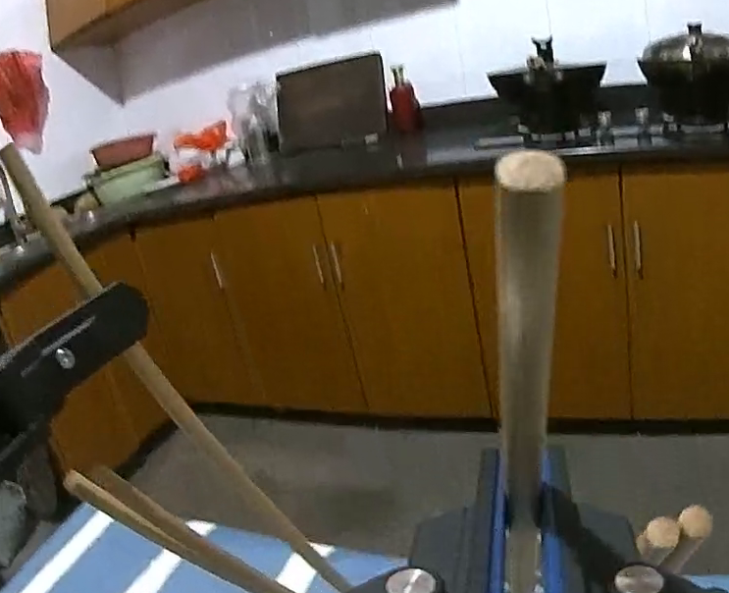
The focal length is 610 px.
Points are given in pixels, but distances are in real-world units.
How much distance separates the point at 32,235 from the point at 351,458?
147.6 cm

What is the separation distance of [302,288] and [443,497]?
0.703 metres

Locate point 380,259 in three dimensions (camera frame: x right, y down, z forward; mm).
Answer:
(40, -96, 1593)

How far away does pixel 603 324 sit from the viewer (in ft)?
4.559

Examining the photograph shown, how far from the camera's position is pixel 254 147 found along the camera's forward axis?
221.8cm

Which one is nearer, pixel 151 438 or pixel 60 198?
pixel 151 438

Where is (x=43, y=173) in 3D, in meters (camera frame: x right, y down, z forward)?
(-1.375, -0.505, 2.240)

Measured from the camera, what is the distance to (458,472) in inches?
61.80

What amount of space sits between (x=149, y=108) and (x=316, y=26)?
36.87 inches

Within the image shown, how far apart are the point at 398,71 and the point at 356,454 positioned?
48.94 inches

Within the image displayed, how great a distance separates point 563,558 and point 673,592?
1.8cm

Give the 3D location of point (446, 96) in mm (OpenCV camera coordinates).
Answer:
(252, -667, 1930)

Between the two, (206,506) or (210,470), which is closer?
(206,506)

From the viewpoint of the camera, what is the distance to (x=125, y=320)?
18.0 centimetres

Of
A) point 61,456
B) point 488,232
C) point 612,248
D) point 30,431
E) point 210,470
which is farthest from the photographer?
point 210,470

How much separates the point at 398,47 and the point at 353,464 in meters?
1.355

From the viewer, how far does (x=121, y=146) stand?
2.284m

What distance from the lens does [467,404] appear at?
5.452ft

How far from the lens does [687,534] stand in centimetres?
10.8

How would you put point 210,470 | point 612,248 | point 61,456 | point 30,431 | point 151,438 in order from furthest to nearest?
point 151,438
point 210,470
point 61,456
point 612,248
point 30,431

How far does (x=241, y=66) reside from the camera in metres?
2.246

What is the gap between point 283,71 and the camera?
2.171m
